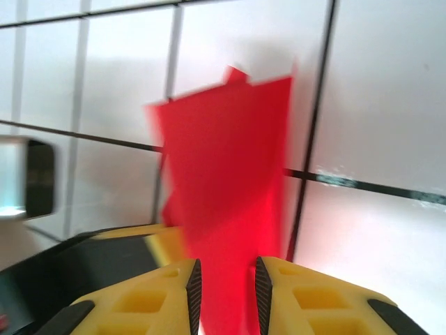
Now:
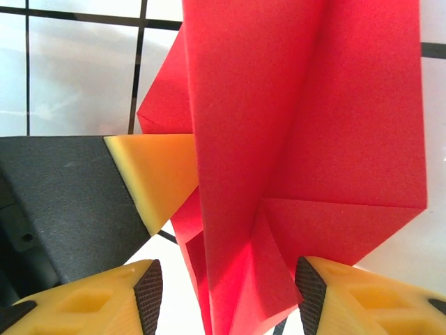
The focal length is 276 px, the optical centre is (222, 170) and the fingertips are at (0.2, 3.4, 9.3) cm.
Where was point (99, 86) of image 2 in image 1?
[130, 189]
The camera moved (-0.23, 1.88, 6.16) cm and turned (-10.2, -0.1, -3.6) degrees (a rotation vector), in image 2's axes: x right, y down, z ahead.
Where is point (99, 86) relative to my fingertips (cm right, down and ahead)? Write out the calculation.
In image 1: (130, 189)
Lens distortion: small
Corrected for the turn = (130, 189) rotated by (10.2, 0.1, 3.6) degrees = (131, 134)
Disparity in y = 134 - 86 = 48 px
Pixels from centre = 134 - 170 = -36 px
Depth = (focal length * move down - pixels from centre * move ahead) / disparity = (276 * 1.88 - (-36) * 6.16) / 48 = (518.88 - (-221.76)) / 48 = 740.64 / 48 = 15.4 cm
Right of the camera = (x - centre x) * depth / focal length = (99 - 222) * 15.4 / 276 = -6.9 cm
Down from the camera = (y - centre y) * depth / focal length = (86 - 170) * 15.4 / 276 = -4.7 cm
Offset = (right, down, depth) - fingertips = (-6.9, -4.7, 15.4) - (0.2, 3.4, 9.3) = (-7.1, -8.1, 6.1) cm
Between the fingers? no
